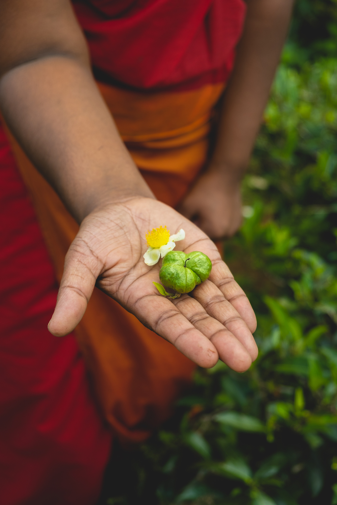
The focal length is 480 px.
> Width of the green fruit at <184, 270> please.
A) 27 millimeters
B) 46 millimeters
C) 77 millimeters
A)
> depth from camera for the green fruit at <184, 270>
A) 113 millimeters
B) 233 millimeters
B)
